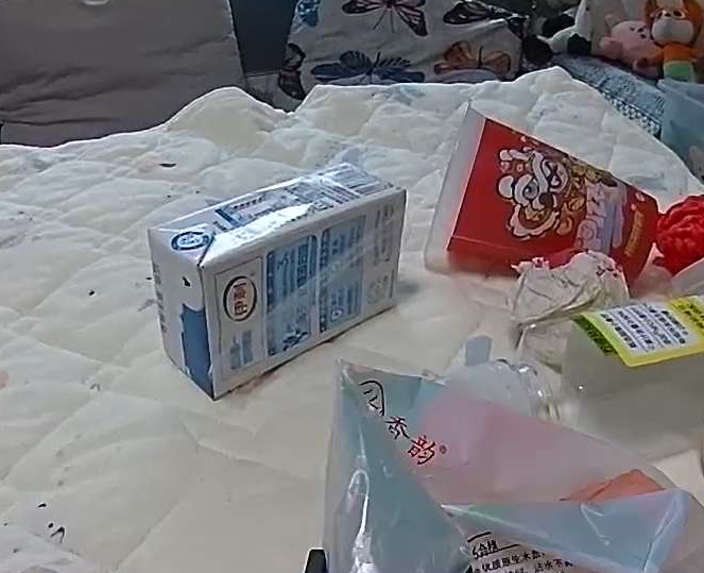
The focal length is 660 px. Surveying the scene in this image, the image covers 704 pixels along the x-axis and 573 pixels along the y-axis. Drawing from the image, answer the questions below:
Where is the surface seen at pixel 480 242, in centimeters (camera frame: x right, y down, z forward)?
(6.5, -2.3, 33.0)

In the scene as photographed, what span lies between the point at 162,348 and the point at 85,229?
147mm

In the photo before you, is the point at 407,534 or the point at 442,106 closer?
the point at 407,534

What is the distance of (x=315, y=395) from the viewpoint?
0.265 m

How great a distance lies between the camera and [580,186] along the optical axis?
317mm

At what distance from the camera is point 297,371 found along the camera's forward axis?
0.278 metres

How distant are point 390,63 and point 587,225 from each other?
131.9 centimetres

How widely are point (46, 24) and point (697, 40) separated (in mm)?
1518

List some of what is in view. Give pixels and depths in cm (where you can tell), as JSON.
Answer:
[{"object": "red snack cup", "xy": [544, 206], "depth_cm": 31.6}, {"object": "milk carton", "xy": [279, 279], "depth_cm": 25.7}, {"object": "clear plastic bag", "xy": [491, 535]}, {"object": "yellow label", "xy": [690, 332], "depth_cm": 22.2}]

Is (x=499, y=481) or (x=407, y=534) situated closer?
(x=407, y=534)

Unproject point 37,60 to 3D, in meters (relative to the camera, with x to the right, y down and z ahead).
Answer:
(-0.723, -0.554, 1.338)

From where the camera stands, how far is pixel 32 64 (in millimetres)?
1341

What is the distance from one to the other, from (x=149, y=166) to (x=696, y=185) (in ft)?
1.448

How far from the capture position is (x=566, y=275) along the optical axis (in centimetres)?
26.9

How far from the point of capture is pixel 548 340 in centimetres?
27.3

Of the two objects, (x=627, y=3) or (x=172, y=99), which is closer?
(x=172, y=99)

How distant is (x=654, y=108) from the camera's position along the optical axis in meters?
1.278

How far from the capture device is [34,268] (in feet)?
1.169
